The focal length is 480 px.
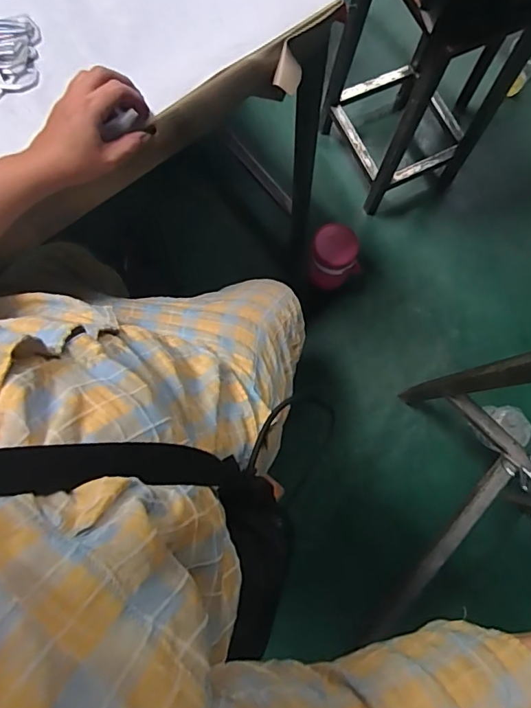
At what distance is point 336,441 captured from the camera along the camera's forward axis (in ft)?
3.996

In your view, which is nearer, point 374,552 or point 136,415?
point 136,415

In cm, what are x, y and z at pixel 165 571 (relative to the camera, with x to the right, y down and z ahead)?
(-3.9, 9.0, 22.0)

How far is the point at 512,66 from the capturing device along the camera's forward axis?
88.5 cm

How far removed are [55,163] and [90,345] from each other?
0.225 meters

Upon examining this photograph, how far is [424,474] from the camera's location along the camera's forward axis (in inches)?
46.67

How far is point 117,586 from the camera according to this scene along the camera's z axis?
203 millimetres

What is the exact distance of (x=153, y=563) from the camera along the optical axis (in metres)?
0.212

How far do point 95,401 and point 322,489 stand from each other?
0.992 m

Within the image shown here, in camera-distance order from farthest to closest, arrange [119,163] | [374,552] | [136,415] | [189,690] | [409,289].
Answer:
[409,289] → [374,552] → [119,163] → [136,415] → [189,690]

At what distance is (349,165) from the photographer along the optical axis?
1288 millimetres

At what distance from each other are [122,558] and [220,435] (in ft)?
0.770

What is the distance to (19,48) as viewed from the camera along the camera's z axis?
52.1 cm

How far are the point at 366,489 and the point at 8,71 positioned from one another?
1.063 meters

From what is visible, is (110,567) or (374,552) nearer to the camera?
(110,567)

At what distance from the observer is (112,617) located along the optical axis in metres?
0.198

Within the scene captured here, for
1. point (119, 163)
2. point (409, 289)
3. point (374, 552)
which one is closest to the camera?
point (119, 163)

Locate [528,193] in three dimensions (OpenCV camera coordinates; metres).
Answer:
(0.801, -0.488, 1.303)

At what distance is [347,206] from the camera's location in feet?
4.303

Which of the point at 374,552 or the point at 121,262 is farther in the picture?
the point at 121,262

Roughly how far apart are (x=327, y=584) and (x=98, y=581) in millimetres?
1042

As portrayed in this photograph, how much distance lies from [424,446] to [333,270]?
515 millimetres

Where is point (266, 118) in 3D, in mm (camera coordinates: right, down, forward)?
(11, -631, 1220)
